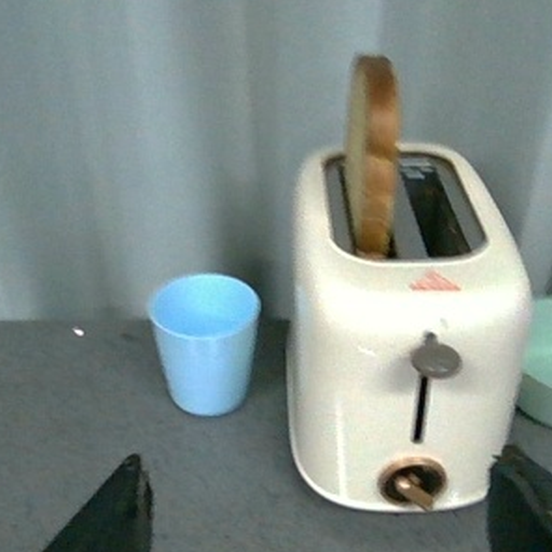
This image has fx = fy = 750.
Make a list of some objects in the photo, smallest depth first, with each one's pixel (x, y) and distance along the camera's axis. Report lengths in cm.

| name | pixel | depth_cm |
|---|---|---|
| white toaster | [403, 368] | 39.7 |
| bread slice | [373, 114] | 42.4 |
| blue cup | [206, 325] | 58.0 |

